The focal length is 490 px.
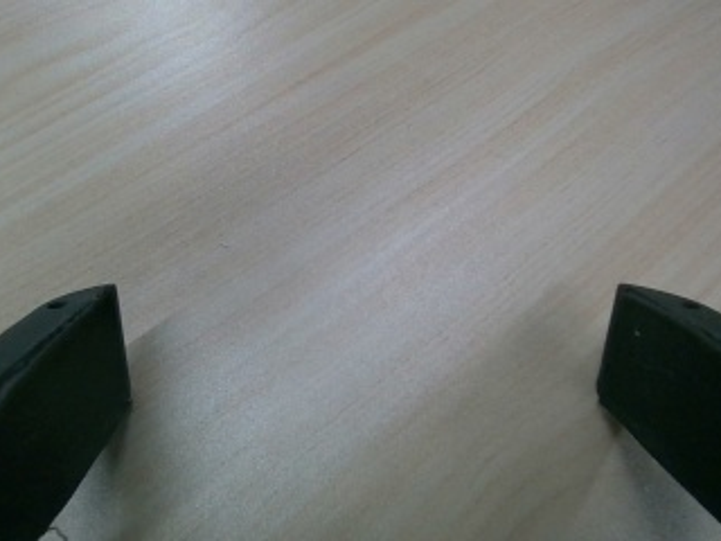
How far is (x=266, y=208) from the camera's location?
0.409ft

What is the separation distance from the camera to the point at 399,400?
0.343ft

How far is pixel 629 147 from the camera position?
0.465 feet

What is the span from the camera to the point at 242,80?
0.145 metres

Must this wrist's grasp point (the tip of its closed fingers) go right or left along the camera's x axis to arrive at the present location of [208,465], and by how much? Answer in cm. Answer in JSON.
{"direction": "left", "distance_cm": 3.0}

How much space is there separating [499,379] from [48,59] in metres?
0.161

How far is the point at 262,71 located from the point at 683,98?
0.125 metres

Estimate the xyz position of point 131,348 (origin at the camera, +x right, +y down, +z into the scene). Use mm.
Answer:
(-52, 18, 105)

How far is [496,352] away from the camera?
4.38 inches

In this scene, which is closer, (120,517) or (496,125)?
(120,517)

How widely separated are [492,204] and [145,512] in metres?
0.107

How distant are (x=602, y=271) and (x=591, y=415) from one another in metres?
0.036

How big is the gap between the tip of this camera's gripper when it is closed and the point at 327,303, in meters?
0.007

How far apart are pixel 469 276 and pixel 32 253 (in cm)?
10.8

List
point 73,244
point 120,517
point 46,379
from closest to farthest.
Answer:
1. point 46,379
2. point 120,517
3. point 73,244

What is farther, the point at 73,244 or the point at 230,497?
the point at 73,244

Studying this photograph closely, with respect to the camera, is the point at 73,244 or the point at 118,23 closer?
the point at 73,244

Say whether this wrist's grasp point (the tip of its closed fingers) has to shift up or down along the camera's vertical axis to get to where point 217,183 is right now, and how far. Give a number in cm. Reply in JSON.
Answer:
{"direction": "up", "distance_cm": 3.0}

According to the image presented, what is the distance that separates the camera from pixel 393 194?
129mm

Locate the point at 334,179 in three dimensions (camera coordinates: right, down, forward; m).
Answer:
(-0.007, -0.024, 0.130)

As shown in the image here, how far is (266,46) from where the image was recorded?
5.99 inches

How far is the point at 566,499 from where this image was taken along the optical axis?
97mm

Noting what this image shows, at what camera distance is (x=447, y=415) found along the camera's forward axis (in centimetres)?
10.4

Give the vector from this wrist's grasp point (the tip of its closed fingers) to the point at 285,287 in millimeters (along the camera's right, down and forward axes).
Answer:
(-17, -2, 2)

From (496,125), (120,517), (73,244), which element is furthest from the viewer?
(496,125)

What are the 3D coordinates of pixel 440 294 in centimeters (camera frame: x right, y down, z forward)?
(1.8, 0.6, 11.7)
